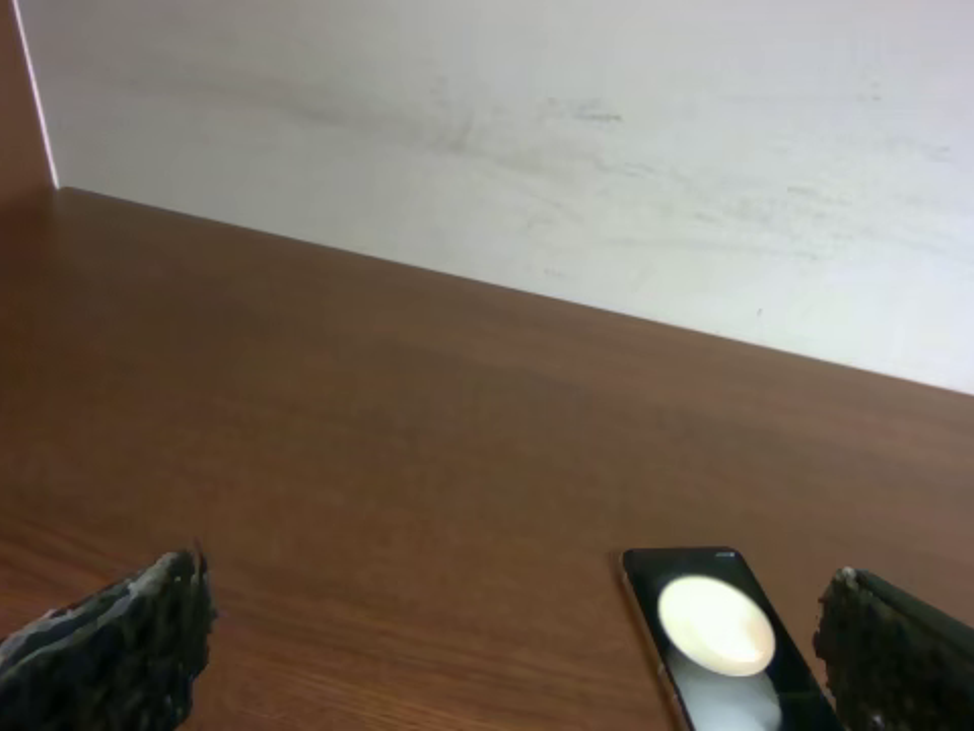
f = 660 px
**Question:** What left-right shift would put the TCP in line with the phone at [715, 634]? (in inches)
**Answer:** Right: 3.5 inches.

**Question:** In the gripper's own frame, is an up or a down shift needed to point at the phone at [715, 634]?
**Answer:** Down.

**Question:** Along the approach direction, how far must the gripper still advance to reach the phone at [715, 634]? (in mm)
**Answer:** About 152 millimeters.

